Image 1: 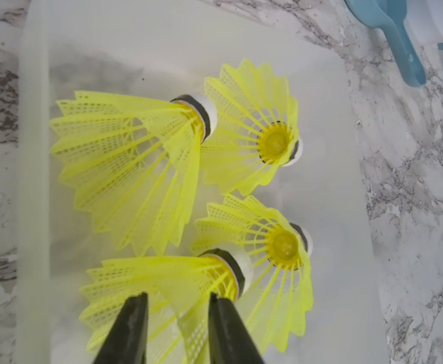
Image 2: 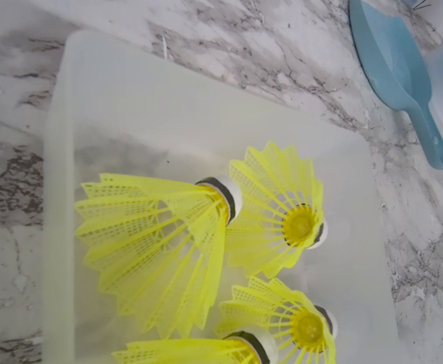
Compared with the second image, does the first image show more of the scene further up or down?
Down

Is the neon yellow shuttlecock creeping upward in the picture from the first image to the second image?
No

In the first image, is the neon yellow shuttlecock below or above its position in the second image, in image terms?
Above

